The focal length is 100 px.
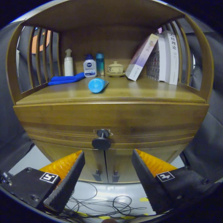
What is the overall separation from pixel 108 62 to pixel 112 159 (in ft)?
1.568

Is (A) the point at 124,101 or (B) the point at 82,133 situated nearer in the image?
(A) the point at 124,101

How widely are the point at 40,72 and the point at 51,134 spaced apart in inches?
11.39

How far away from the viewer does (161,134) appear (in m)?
0.204

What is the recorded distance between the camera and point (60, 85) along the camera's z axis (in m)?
0.329

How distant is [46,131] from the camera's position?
21.6 cm

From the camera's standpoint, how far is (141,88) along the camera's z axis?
22.7cm

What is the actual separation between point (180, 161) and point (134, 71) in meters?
0.794

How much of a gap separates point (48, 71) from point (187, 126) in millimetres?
554

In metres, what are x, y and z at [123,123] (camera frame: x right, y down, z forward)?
(0.024, 0.028, 0.192)

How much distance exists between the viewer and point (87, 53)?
0.413 m

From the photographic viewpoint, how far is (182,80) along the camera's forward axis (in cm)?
26.8

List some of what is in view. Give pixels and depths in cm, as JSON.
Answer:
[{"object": "slim blue bottle", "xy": [100, 64], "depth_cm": 42.9}, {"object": "blue tube", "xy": [96, 85], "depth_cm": 19.1}, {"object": "book", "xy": [141, 57], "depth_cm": 27.4}, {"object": "saucer", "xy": [115, 75], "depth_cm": 40.4}, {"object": "white pump bottle", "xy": [68, 63], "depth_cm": 40.1}, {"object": "wooden cabinet", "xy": [110, 117], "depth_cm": 18.7}]

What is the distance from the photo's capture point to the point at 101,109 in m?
0.179

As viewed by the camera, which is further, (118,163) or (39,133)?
(118,163)

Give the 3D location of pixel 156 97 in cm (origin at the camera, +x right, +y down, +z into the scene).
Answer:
(8.6, -3.1, 17.5)

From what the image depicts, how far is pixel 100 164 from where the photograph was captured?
11.12 inches

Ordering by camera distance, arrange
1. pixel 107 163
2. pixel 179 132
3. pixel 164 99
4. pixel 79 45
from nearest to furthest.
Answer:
pixel 164 99, pixel 179 132, pixel 107 163, pixel 79 45
